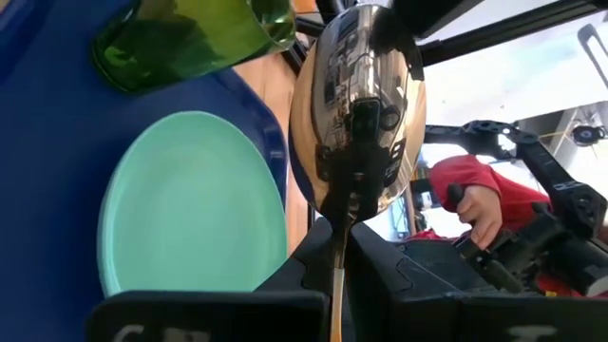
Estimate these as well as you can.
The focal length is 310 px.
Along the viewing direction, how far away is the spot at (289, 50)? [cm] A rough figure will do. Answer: 64 centimeters.
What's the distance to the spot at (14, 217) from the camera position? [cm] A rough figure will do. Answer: 19 centimeters.
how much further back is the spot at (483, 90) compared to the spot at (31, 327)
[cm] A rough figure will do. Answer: 265 centimeters.
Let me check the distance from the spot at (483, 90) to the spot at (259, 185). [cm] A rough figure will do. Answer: 307 centimeters.
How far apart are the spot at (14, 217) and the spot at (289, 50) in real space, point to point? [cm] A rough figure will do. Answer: 55 centimeters.
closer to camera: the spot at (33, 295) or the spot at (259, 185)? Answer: The spot at (33, 295).
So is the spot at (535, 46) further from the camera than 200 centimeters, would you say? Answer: Yes.
